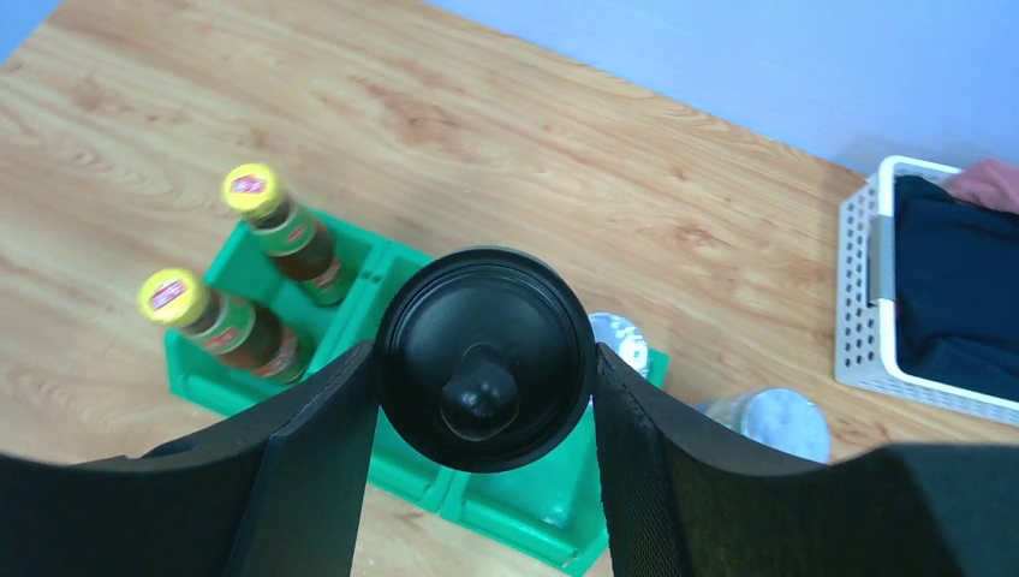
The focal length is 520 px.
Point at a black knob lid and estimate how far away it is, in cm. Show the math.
Position in the image: (486, 339)
Edge pixels: (484, 248), (484, 471)
Apparent span = 471 - 248 = 223 px
Physical span ≈ 6.2 cm
Distance from the camera = focal length × physical span / apparent span = 520 × 6.2 / 223 = 14.5 cm
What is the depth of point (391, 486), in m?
0.40
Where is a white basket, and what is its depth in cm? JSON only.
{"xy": [868, 369], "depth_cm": 43.7}
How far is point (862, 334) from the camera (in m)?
0.45
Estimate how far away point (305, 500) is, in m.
0.09
